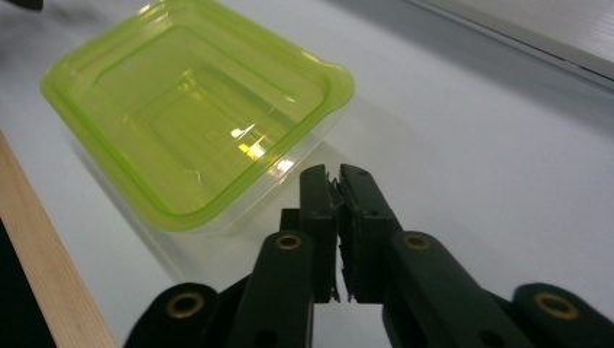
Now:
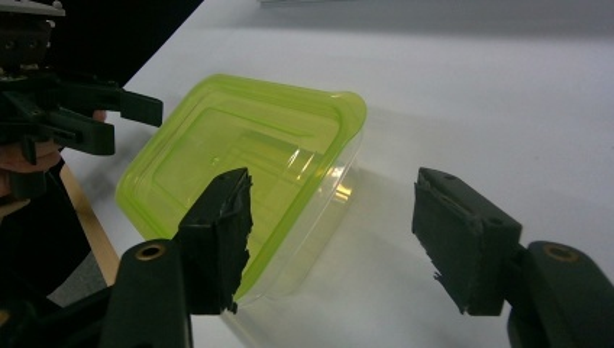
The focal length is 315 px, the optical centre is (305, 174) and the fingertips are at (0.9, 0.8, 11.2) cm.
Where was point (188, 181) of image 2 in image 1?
[144, 96]
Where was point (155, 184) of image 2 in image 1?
[98, 86]
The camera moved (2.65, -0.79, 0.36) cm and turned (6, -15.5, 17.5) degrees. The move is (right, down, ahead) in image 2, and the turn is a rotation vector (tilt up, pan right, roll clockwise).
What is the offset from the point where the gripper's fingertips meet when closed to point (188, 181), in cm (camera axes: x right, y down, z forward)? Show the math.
Match in image 1: (144, 96)
Lens distortion: small
Corrected for the turn = (144, 96) rotated by (-6, 15.5, -17.5) degrees = (232, 170)
Shift in x = 232 - 188 = 44 px
Pixels from centre = 232 - 305 = -73 px
Depth = (focal length × move right - pixels from centre × move ahead) / shift = (315 × 2.65 - (-73) × 0.36) / 44 = (834.75 - (-26.28)) / 44 = 861.03 / 44 = 19.6 cm
Right of the camera = (x - centre x) × depth / focal length = (188 - 305) × 19.6 / 315 = -7.3 cm
Down from the camera = (y - centre y) × depth / focal length = (181 - 174) × 19.6 / 315 = 0.4 cm
Offset = (right, down, depth) - fingertips = (-7.3, 0.4, 19.6) - (0.9, 0.8, 11.2) = (-8.2, -0.4, 8.4) cm
If I closed now, would that point be between the fingertips? no
